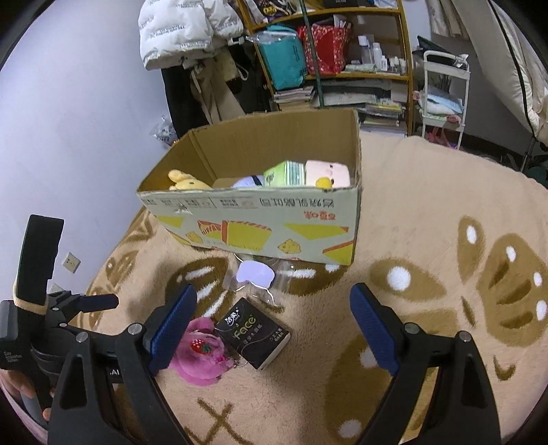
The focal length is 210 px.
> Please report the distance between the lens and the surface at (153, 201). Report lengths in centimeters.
Roughly 21.0 cm.
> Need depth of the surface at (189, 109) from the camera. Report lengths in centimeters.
Roughly 86.8 cm.
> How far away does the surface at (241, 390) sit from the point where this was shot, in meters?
Depth: 0.162 m.
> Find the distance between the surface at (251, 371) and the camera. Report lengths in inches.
Around 6.9 in.
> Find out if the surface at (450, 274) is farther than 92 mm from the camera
yes
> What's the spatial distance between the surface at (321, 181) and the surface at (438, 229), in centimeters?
About 16.4 cm apart.
